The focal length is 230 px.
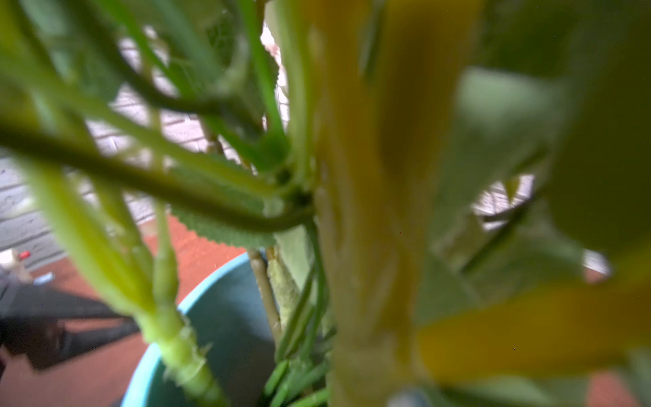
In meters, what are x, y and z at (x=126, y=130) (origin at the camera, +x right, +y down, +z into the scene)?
(-0.049, -0.017, 0.059)

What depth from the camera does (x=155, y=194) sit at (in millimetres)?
57

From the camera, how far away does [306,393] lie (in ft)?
0.351

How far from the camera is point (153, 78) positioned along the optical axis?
0.064 meters

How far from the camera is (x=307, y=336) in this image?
0.280ft

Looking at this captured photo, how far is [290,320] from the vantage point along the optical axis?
0.283 ft

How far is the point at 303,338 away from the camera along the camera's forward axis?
84mm

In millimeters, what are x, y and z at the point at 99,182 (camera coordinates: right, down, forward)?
(-53, -4, 56)

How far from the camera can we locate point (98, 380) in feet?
0.790

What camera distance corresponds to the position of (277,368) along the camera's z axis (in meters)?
0.133

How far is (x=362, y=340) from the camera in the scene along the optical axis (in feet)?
0.216
